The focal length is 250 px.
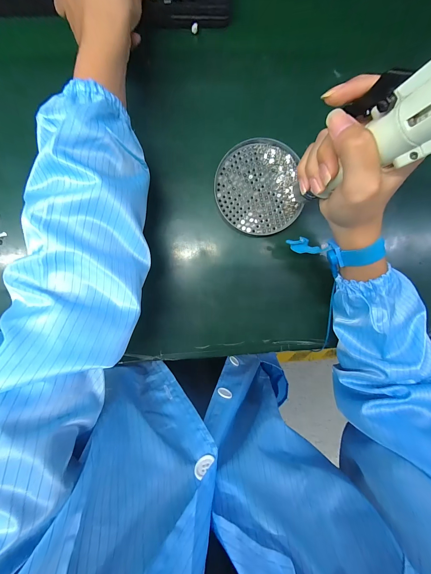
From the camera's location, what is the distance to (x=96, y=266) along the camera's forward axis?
0.19 meters

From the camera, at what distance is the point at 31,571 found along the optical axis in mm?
116

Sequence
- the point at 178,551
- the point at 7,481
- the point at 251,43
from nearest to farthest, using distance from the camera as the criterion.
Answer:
the point at 7,481 < the point at 178,551 < the point at 251,43

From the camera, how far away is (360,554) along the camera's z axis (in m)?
0.18

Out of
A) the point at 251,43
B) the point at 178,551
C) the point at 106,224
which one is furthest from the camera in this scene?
the point at 251,43

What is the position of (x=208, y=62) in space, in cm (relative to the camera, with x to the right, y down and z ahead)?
(-0.9, -28.6, 31.5)

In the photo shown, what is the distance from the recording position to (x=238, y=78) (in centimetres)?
31.5

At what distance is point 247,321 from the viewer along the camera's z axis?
338mm

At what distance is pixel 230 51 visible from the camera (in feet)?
1.02

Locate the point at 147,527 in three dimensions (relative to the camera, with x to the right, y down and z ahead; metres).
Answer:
(-0.046, 0.162, 0.167)

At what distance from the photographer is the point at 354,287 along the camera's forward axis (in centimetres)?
26.0

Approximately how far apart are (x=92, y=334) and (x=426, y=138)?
9.38 inches

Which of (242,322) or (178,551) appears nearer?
(178,551)

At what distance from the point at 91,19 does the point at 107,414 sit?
333mm

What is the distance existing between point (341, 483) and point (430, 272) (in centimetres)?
30.4

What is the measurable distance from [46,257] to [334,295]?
29.0 centimetres

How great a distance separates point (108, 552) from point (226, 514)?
0.279 ft

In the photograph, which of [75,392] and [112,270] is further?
[112,270]

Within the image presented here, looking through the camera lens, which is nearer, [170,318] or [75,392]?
[75,392]

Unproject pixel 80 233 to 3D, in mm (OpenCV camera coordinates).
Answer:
(-104, -42, 191)

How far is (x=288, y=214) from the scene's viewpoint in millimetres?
317

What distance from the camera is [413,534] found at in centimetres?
18.9
